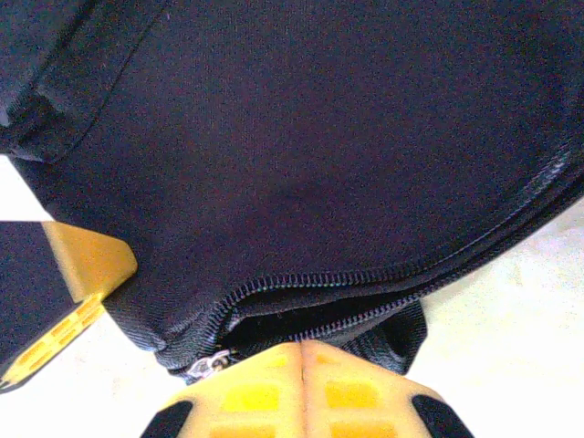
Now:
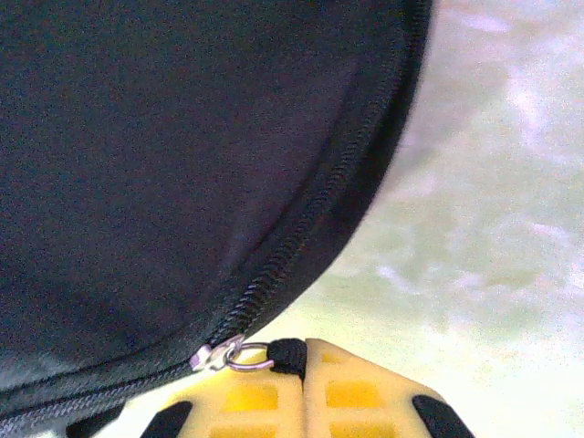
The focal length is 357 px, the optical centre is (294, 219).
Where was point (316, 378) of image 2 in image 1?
on the gripper
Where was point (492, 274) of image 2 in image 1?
[564, 220]
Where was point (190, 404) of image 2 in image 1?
on the gripper
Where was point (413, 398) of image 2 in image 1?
on the gripper
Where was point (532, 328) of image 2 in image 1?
out of view
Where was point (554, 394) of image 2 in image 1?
out of view
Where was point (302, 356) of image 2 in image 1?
on the gripper
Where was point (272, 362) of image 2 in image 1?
on the gripper
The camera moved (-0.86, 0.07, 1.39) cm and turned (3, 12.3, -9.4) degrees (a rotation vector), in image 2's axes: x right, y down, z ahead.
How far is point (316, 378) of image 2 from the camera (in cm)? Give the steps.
In image 1: it moves with the camera, so can't triangulate
Depth by eye ≈ 7.1 cm
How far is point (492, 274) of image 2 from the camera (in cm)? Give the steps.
In image 1: (564, 220)
Lens distortion: small
Without the rotation = (564, 220) rotated by (-3, -12.3, 9.4) degrees = (455, 271)
Disparity in x = 455 − 492 = -37 px
Pixels from centre = 455 − 294 = 161 px
Depth = (focal length × move right − pixels from centre × move ahead) ÷ disparity = (357 × (-0.86) − 161 × 1.39) ÷ (-37) = (-307.02 − 223.79) ÷ (-37) = -530.81 ÷ (-37) = 14.3 cm
